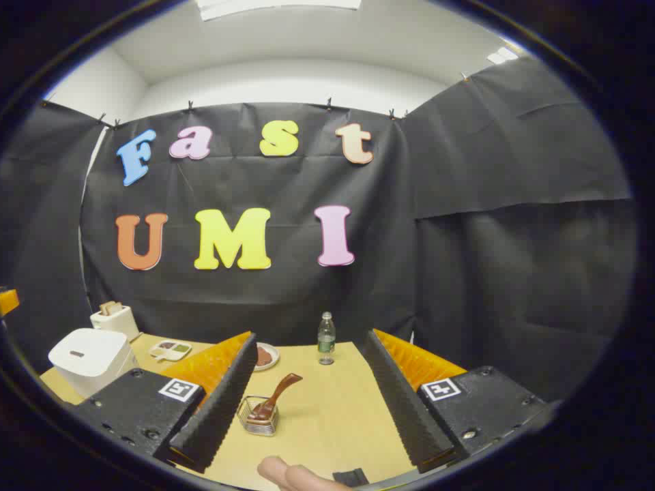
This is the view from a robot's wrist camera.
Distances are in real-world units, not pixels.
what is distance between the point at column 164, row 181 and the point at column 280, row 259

Somewhere around 0.749 m.

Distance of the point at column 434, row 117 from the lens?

The point at column 434, row 117 sits about 0.847 m away.

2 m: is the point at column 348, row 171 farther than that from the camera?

No.

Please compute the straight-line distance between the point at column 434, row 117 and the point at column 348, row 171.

Just about 0.600 m.

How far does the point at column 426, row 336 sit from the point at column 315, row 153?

It comes to 1.195 m.

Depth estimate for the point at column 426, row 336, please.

It's about 0.950 m away.

